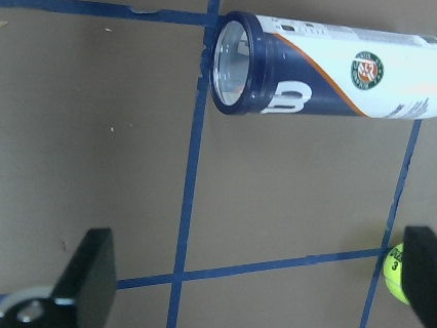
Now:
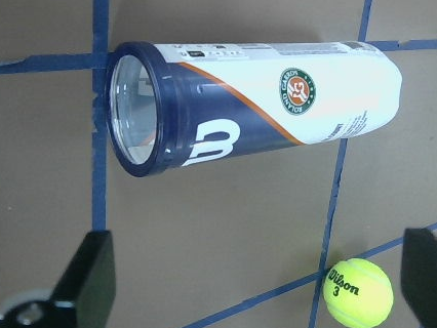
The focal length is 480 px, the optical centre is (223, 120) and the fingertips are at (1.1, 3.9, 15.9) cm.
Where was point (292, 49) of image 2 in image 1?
[371, 35]
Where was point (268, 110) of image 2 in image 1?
[338, 81]
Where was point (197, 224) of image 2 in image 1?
[272, 175]
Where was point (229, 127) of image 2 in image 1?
[303, 89]
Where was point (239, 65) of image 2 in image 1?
[321, 42]
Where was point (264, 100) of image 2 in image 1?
[335, 73]
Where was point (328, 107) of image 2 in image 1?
[393, 88]
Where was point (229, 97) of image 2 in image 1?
[307, 66]
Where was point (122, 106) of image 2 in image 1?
[223, 60]
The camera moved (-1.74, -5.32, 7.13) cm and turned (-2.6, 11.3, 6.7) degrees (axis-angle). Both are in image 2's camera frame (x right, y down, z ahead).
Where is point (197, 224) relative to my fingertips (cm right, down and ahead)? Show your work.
In image 1: (272, 175)
Lens distortion: small
Without the rotation = (272, 175) rotated by (2.6, -11.3, -6.7) degrees = (182, 152)
Shift in y = 152 − 224 = -72 px
Pixels from centre = 152 − 120 = 32 px
Depth = (focal length × move down − pixels from centre × move ahead) / shift = (480 × (-5.32) − 32 × 7.13) / (-72) = (-2553.6 − 228.16) / (-72) = -2781.76 / (-72) = 38.6 cm
Right of the camera = (x − centre x) × depth / focal length = (197 − 223) × 38.6 / 480 = -2.1 cm
Down from the camera = (y − centre y) × depth / focal length = (224 − 120) × 38.6 / 480 = 8.4 cm
Offset = (right, down, depth) − fingertips = (-2.1, 8.4, 38.6) − (1.1, 3.9, 15.9) = (-3.2, 4.5, 22.7) cm
Between the fingers? no
